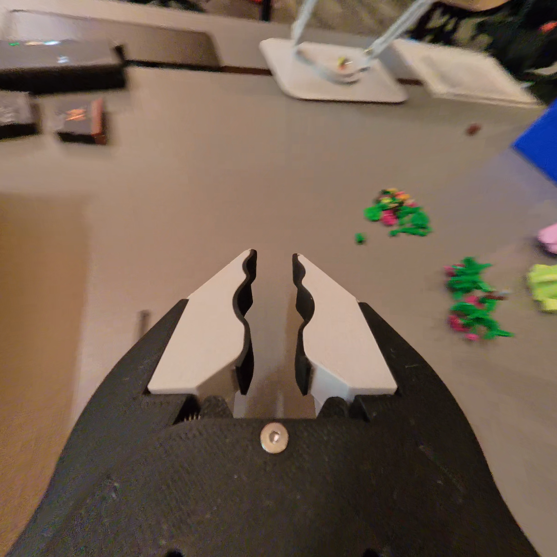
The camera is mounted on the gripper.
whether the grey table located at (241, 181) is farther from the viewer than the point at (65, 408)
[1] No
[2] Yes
2
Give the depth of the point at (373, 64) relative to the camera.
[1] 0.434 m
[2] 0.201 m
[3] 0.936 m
1
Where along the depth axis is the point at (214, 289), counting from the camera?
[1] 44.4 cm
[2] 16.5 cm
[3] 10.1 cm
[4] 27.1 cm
3
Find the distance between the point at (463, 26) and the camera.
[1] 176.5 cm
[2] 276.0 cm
2
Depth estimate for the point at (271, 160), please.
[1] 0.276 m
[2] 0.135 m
1
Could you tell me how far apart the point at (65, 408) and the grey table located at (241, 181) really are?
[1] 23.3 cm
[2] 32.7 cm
1
